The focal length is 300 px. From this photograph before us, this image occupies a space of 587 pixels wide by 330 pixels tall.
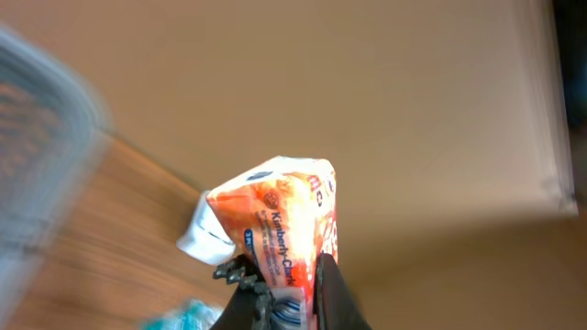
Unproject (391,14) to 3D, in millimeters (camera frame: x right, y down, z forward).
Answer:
(160, -250, 487)

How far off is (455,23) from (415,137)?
24.4 cm

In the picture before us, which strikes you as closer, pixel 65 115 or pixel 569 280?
pixel 65 115

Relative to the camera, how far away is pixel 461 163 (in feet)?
2.37

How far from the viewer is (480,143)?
2.235 feet

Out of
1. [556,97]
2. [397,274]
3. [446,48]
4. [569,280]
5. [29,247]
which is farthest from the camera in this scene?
[397,274]

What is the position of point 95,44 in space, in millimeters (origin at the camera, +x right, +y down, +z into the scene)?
(-342, -210, 507)

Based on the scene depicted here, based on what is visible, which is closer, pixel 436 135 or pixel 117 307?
pixel 117 307

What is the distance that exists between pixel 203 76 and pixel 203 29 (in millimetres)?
86

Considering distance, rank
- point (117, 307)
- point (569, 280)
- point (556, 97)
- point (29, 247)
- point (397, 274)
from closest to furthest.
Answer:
point (29, 247)
point (117, 307)
point (556, 97)
point (569, 280)
point (397, 274)

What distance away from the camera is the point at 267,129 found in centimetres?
63.7

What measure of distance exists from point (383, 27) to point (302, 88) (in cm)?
17.7

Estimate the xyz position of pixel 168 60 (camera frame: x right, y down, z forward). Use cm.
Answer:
(-22.5, -18.9, 52.9)

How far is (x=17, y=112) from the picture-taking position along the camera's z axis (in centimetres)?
49.7

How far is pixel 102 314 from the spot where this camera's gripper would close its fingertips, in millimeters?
496

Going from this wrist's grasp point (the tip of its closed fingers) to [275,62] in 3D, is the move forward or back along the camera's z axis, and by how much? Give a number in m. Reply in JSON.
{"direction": "forward", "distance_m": 0.441}

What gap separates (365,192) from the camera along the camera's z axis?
2.573 feet

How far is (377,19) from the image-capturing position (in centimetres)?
49.2

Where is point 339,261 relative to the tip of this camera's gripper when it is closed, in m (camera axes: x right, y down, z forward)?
(0.158, 0.295, 0.924)

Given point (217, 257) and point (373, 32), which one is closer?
point (373, 32)

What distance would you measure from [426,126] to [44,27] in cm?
73.5

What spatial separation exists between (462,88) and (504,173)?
314 mm

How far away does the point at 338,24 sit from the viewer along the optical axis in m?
0.49

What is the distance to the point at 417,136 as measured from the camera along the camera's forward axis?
0.66m

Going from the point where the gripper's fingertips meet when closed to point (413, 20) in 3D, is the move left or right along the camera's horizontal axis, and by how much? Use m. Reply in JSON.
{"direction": "right", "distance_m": 0.200}

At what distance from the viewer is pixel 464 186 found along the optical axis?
2.556ft

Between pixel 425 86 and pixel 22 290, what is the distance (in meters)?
0.72
